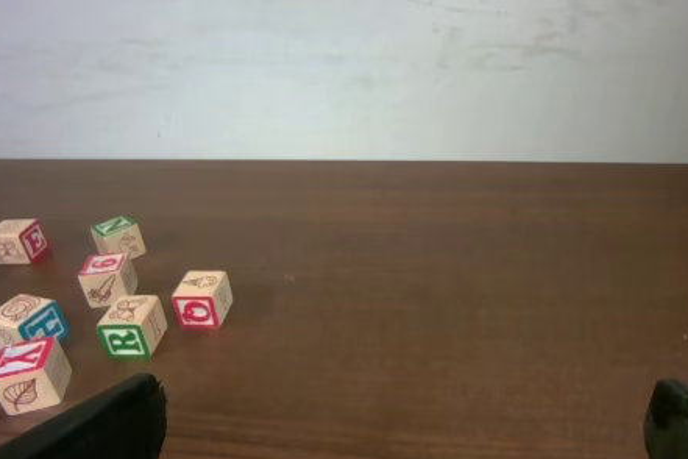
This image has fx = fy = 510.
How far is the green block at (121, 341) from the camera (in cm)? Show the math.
Real size ≈ 2.9 cm
Edge pixels: (103, 341), (145, 341)
Size in pixels = 145 - 103 = 42 px
Depth = focal length * real size / size in pixels = 510 * 2.9 / 42 = 35.2 cm
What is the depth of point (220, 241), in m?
0.475
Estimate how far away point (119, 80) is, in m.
0.606
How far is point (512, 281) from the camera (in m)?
0.413
